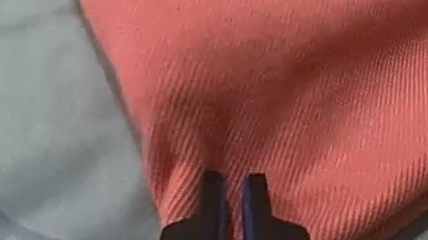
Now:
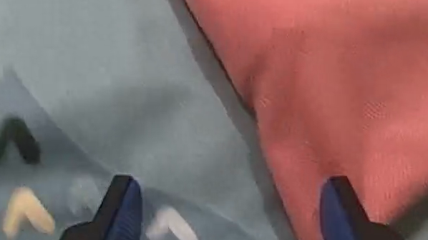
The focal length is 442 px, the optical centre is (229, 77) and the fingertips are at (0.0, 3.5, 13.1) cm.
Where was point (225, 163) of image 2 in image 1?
[145, 209]
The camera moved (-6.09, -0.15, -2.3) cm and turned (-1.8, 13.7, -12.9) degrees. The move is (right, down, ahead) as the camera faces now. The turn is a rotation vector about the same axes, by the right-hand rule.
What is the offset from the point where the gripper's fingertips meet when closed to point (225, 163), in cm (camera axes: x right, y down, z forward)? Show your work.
In image 1: (145, 209)
Lens distortion: small
Without the rotation = (145, 209) rotated by (1.8, -13.7, 12.9) degrees = (1, 169)
Shift in x = 1 - 225 = -224 px
Pixels from centre = 1 - 229 = -228 px
Depth = (focal length * move right - pixels from centre * move ahead) / shift = (442 * (-6.09) - (-228) * (-2.3)) / (-224) = (-2691.78 - 524.4) / (-224) = -3216.18 / (-224) = 14.4 cm
Right of the camera = (x - centre x) * depth / focal length = (225 - 229) * 14.4 / 442 = -0.1 cm
Down from the camera = (y - centre y) * depth / focal length = (163 - 77) * 14.4 / 442 = 2.8 cm
From the fingertips = (right, down, depth) - fingertips = (-0.1, 2.8, 14.4) - (0.0, 3.5, 13.1) = (-0.1, -0.7, 1.3) cm
Would the fingertips close on that exact spot? maybe
